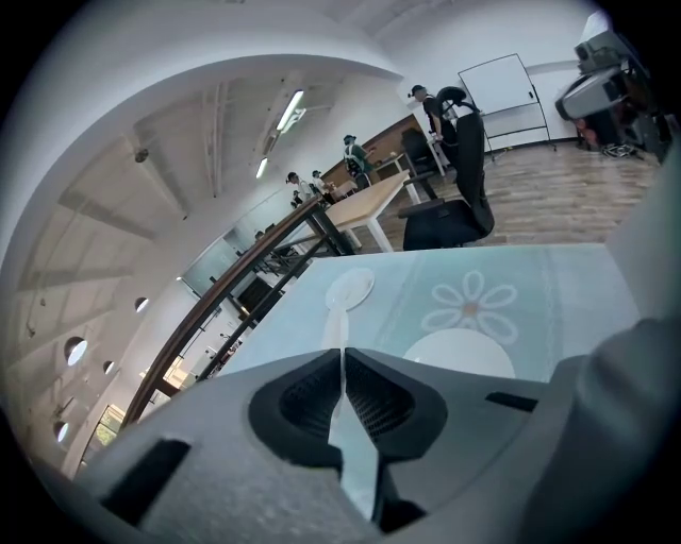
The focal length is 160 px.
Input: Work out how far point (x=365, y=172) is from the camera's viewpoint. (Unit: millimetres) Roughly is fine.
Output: 2905 millimeters
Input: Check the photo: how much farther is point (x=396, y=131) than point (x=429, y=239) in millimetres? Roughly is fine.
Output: 2137 millimeters
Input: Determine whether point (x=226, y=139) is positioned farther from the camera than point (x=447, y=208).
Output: Yep
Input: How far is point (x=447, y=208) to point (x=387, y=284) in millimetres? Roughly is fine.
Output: 1042 millimeters
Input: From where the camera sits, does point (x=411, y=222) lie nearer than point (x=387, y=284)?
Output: Nope
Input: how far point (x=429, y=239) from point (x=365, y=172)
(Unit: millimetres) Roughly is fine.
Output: 2681 millimeters
